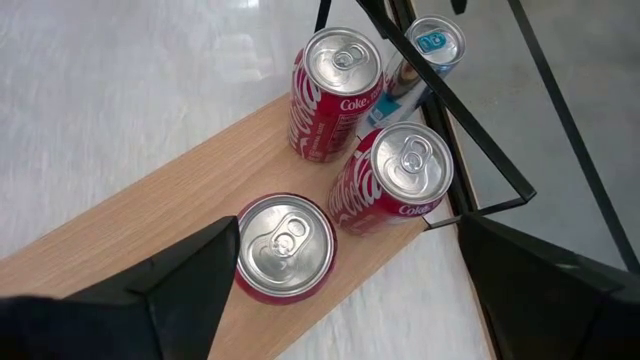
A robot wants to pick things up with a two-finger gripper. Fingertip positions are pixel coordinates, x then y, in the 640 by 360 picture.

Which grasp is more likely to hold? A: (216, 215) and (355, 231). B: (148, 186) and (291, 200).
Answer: A

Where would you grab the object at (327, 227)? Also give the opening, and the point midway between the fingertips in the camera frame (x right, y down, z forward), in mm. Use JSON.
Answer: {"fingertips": [[232, 203], [335, 292]], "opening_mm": 86, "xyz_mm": [-21, 42, 204]}

